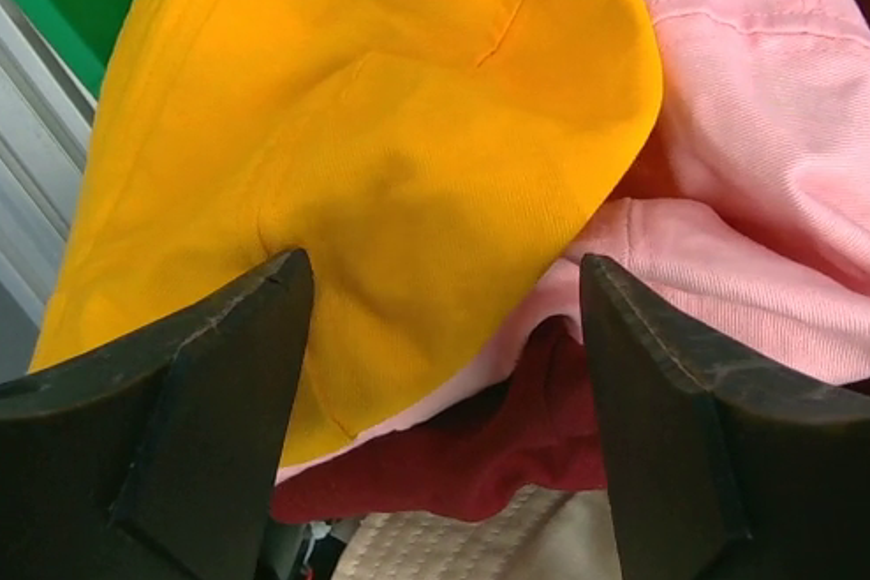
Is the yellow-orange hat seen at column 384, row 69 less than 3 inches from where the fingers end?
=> yes
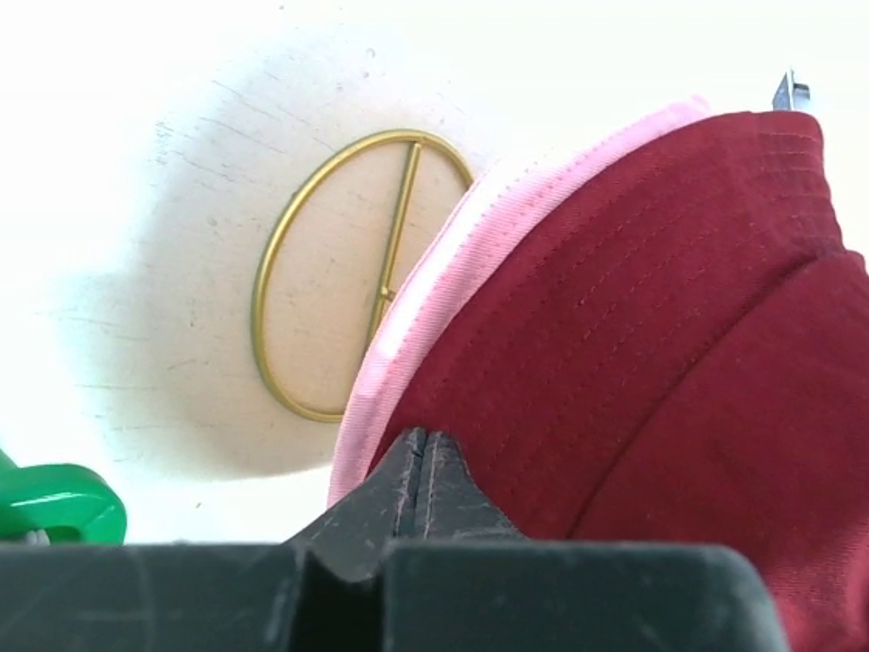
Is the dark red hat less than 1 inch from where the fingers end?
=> no
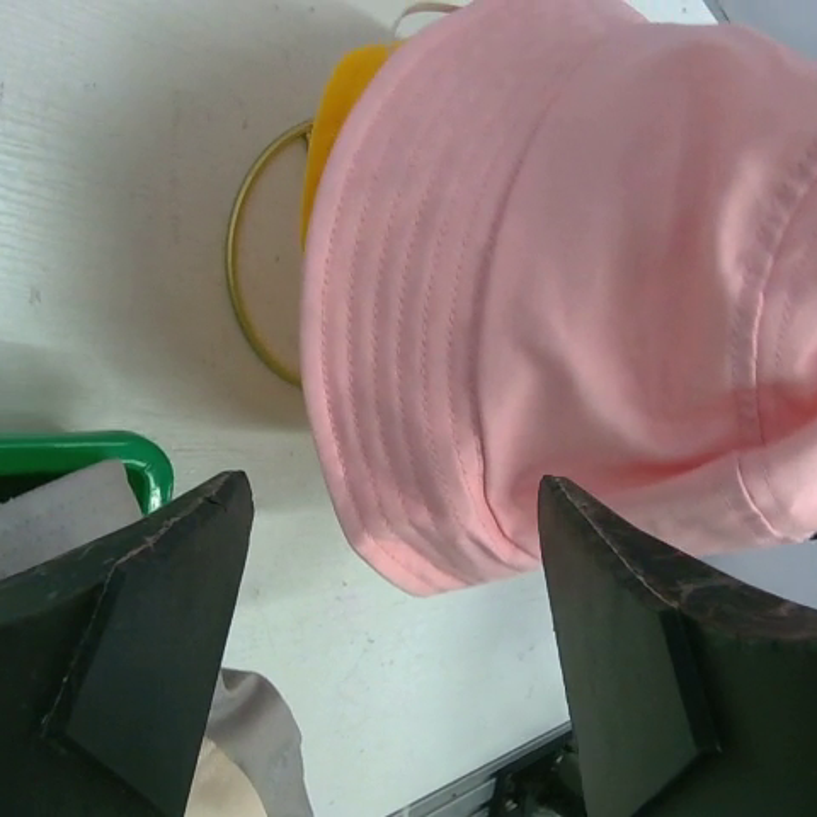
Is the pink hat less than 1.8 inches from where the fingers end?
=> no
